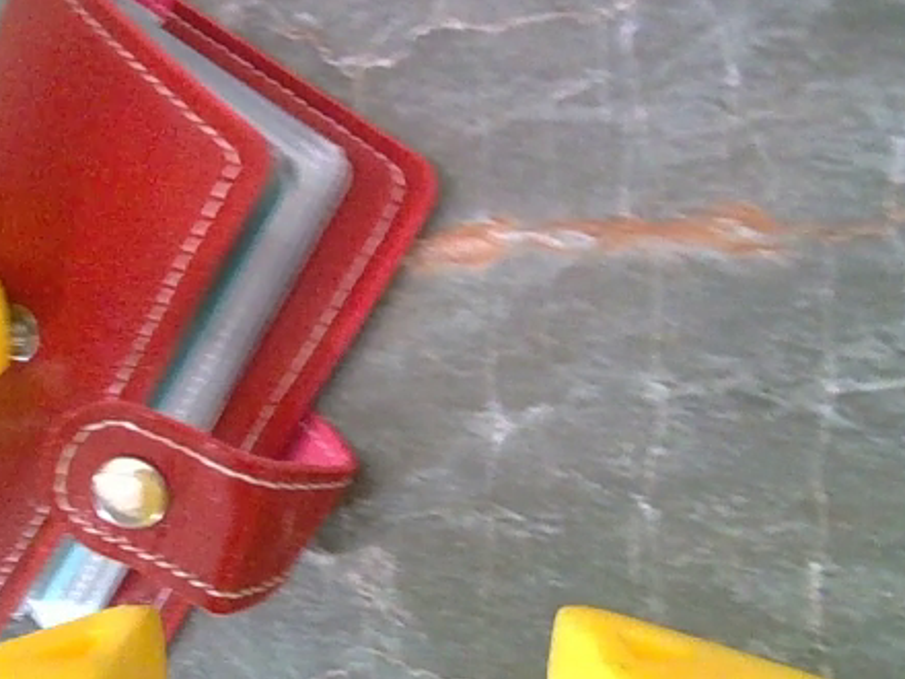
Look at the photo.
Operator: Say someone nudges the silver snap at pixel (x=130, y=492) straight away from the middle of the picture. Would it slide left or right?
Robot: left
Operator: If the silver snap were knocked straight sideways toward the farther of the photo's left and right edges, which edge would it head for, right or left?
Robot: right
